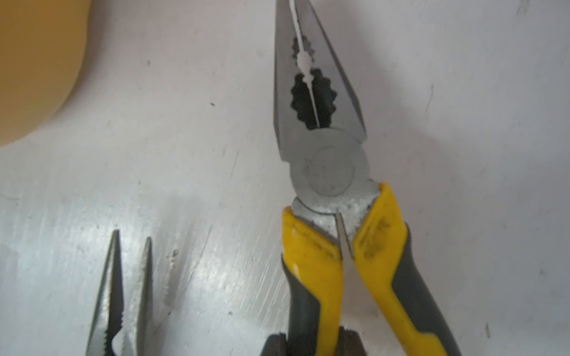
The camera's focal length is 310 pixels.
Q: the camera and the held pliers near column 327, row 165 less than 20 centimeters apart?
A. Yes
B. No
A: A.
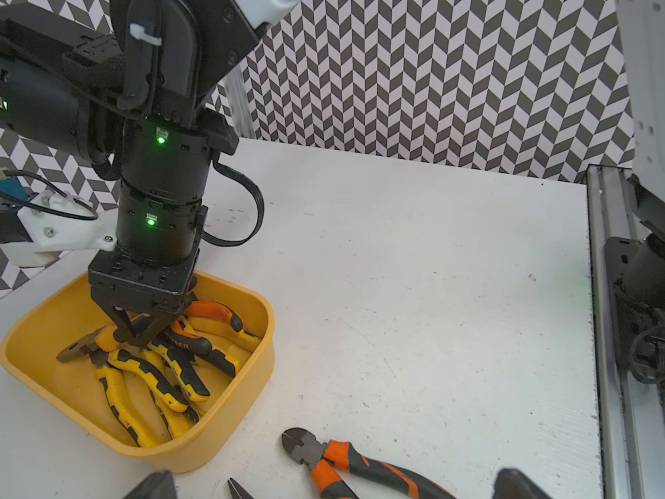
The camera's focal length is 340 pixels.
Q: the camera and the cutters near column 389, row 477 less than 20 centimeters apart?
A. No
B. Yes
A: A.
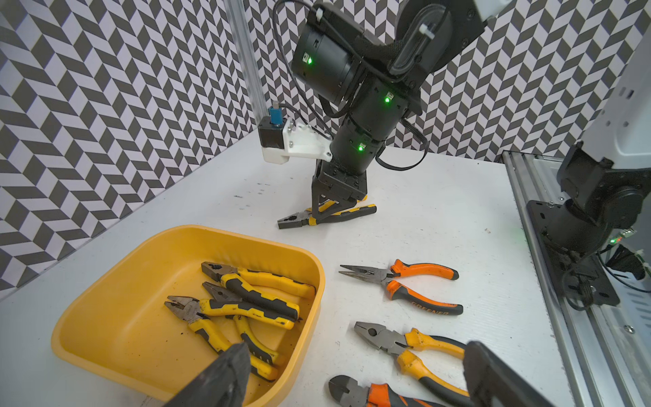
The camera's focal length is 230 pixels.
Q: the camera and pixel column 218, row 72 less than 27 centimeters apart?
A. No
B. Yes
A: A.
